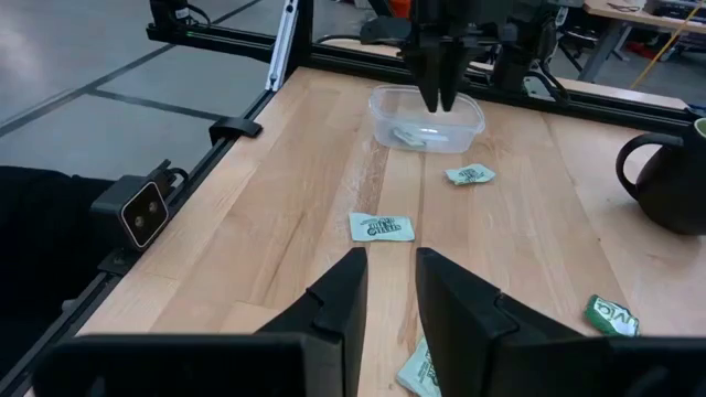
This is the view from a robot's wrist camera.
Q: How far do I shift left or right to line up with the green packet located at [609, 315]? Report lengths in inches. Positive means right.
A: 7.9
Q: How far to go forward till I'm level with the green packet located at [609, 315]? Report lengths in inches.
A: 5.7
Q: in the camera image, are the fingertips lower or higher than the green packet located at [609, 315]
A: higher
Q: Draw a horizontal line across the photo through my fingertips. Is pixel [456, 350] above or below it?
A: below
